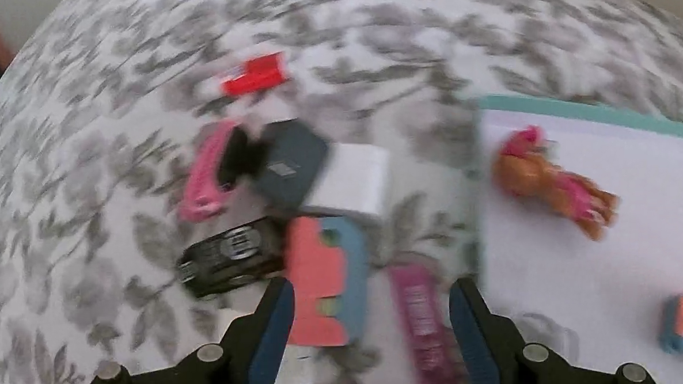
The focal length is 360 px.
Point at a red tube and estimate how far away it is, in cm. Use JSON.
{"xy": [256, 76], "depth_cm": 24.3}
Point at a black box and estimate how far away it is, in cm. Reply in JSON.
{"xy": [233, 258], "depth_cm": 17.6}
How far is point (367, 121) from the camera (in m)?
0.237
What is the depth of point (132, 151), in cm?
24.1
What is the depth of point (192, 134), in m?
0.244
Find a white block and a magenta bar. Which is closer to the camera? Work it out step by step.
White block: pixel (357, 180), depth ≈ 19.1 cm
Magenta bar: pixel (426, 341), depth ≈ 16.9 cm
Depths: 16.9 < 19.1
Closer to the camera: magenta bar
